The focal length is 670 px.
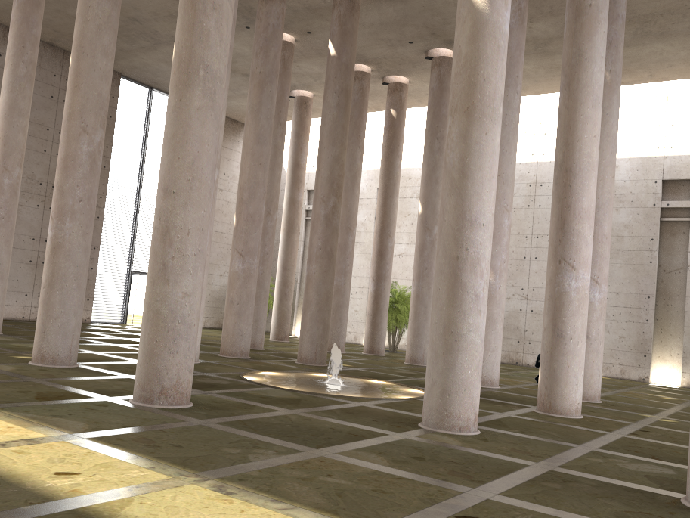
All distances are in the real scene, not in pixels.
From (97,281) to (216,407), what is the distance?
20.1 meters

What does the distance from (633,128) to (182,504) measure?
80.7 ft

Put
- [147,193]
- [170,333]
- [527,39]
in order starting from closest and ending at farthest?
1. [170,333]
2. [527,39]
3. [147,193]

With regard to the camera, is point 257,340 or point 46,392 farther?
point 257,340

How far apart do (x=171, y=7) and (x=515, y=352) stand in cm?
1795

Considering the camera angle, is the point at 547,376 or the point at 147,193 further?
the point at 147,193

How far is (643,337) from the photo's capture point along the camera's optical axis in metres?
24.4

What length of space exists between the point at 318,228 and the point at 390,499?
12799 mm

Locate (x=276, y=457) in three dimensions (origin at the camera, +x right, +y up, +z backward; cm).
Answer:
(-70, -204, -685)

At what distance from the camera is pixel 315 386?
43.9 feet

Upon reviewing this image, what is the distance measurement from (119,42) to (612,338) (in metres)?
21.2

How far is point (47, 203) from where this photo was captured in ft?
83.4

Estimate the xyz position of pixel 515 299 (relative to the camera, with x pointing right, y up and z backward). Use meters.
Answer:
(6.88, -1.61, -27.16)

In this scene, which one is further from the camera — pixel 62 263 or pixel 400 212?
pixel 400 212

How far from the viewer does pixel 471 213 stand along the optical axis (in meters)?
9.62

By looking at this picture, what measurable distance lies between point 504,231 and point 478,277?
25.0 ft

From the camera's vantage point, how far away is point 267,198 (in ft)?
72.1

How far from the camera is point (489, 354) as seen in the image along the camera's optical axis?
16.6 meters

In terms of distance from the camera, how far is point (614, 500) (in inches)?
257

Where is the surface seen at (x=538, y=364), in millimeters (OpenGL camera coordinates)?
(5419, -2965, -18891)

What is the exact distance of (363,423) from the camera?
9.52m

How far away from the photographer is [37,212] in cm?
2510

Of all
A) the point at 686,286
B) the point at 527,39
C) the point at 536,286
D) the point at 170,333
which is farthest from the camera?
the point at 536,286
